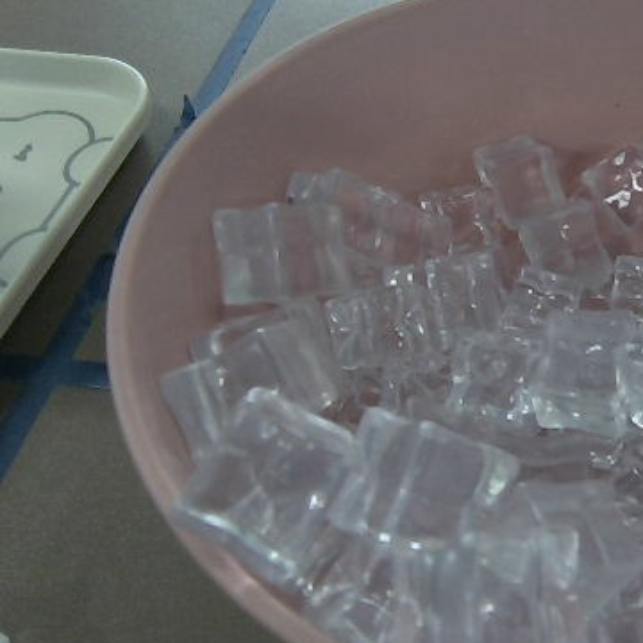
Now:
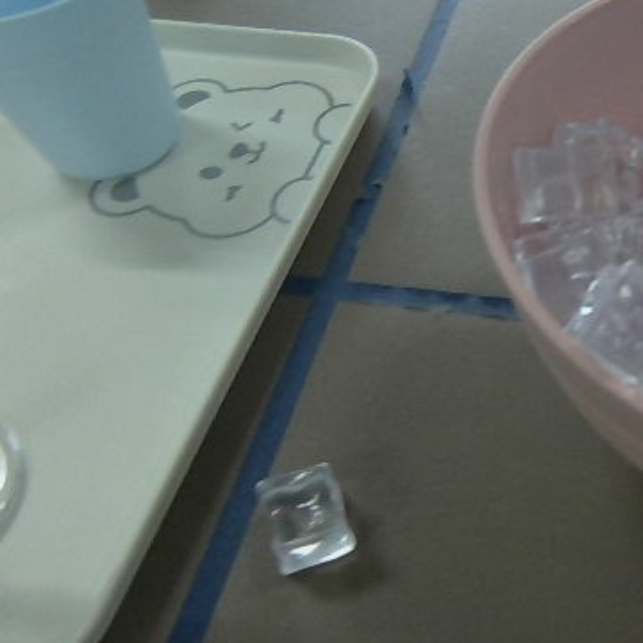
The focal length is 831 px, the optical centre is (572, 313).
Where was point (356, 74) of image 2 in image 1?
[123, 102]
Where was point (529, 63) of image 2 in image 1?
[231, 104]
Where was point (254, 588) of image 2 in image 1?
out of view
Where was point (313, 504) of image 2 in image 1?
out of view
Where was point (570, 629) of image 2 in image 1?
out of view
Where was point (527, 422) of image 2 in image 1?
hidden
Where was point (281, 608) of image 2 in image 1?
out of view
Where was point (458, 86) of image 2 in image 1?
hidden
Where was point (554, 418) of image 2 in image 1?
hidden
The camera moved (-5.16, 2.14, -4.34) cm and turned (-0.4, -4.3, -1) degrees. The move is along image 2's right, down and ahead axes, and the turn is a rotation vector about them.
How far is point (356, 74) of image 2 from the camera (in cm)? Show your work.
In image 1: (123, 102)
Lens distortion: small
Corrected for the turn = (123, 102) rotated by (0.4, 4.3, 1) degrees = (203, 97)
Shift in x = 203 - 356 = -153 px
Pixels from centre = 203 - 572 = -369 px
Depth = (focal length * move right - pixels from centre * move ahead) / shift = (831 * (-5.16) - (-369) * (-4.34)) / (-153) = (-4287.96 - 1601.46) / (-153) = -5889.42 / (-153) = 38.5 cm
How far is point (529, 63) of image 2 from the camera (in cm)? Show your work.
In image 1: (231, 104)
Lens distortion: small
Corrected for the turn = (231, 104) rotated by (0.4, 4.3, 1) degrees = (305, 98)
Shift in x = 305 - 529 = -224 px
Pixels from centre = 305 - 572 = -267 px
Depth = (focal length * move right - pixels from centre * move ahead) / shift = (831 * (-5.16) - (-267) * (-4.34)) / (-224) = (-4287.96 - 1158.78) / (-224) = -5446.74 / (-224) = 24.3 cm
